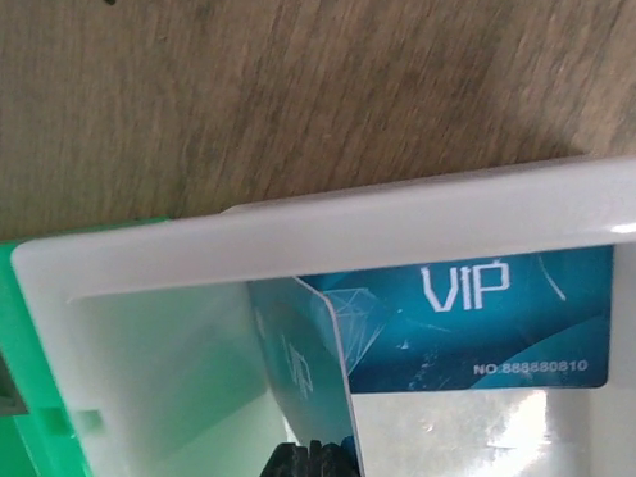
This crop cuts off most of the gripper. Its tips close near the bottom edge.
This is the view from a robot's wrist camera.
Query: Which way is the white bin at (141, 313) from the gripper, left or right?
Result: left
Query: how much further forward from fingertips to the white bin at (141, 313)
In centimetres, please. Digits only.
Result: 1.7
